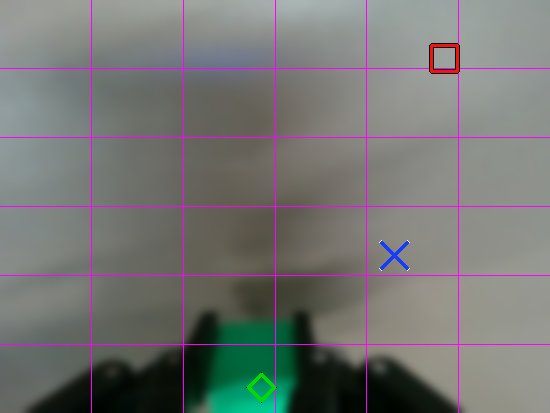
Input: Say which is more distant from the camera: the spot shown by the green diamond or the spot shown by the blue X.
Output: The spot shown by the blue X
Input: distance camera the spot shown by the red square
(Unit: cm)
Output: Roughly 12.2 centimetres
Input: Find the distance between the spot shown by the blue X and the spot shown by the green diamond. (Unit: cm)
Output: Roughly 8.7 centimetres
